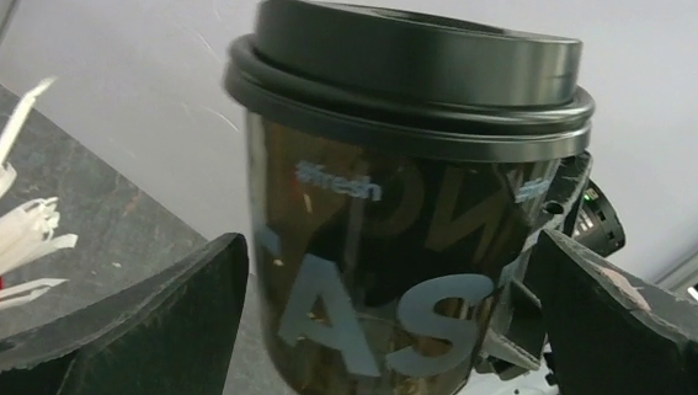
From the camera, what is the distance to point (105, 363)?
0.081 m

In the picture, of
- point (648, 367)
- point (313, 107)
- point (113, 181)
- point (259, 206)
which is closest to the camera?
point (648, 367)

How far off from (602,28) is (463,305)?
0.662m

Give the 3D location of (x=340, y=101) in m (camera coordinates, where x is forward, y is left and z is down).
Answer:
(0.098, 0.001, -0.018)

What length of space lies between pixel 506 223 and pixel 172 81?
785 mm

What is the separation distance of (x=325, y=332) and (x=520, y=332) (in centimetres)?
11.4

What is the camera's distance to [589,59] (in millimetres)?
677

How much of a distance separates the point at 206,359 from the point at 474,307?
0.203 ft

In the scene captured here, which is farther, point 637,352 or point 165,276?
point 165,276

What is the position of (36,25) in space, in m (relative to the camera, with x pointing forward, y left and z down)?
(0.828, 0.468, -0.260)

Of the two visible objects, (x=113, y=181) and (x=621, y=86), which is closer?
(x=621, y=86)

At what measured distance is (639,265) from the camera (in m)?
0.777

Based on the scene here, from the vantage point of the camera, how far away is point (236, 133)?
2.718 feet

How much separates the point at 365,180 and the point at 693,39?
0.720 meters

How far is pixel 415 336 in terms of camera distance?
0.407 feet

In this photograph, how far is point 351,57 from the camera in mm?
98

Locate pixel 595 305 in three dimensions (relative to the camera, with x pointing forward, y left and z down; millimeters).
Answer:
(101, -48, 21)

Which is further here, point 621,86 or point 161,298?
point 621,86

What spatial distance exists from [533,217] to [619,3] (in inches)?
25.70

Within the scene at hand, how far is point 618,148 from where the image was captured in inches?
28.15

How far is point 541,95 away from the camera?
0.102 m

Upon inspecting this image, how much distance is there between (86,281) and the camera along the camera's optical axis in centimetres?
68.8

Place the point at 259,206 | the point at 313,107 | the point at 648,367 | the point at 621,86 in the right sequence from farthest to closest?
the point at 621,86, the point at 259,206, the point at 313,107, the point at 648,367
